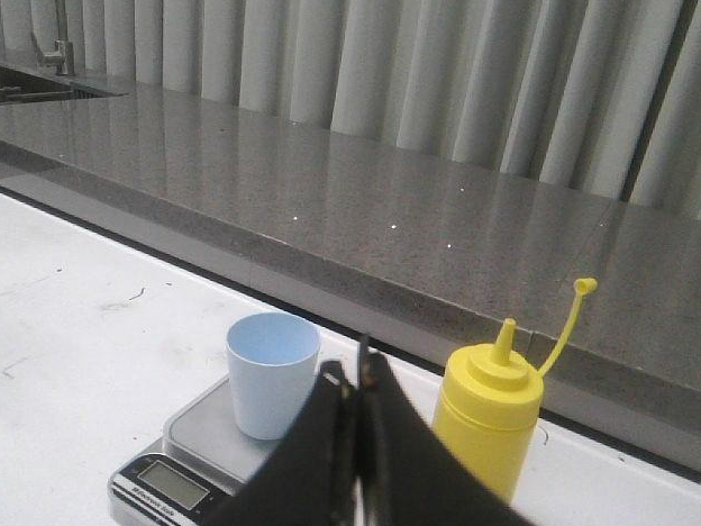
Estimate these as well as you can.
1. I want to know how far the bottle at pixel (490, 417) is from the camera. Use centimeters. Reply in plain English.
It's 33.9 cm away.
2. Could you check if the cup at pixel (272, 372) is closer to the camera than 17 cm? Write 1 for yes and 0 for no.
0
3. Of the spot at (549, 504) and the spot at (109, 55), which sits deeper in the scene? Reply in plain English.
Farther: the spot at (109, 55)
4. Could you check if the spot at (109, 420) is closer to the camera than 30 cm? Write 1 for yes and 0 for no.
0
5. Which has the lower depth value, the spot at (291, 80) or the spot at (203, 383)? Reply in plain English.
The spot at (203, 383) is closer.
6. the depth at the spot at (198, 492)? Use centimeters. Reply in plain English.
Roughly 41.8 cm.
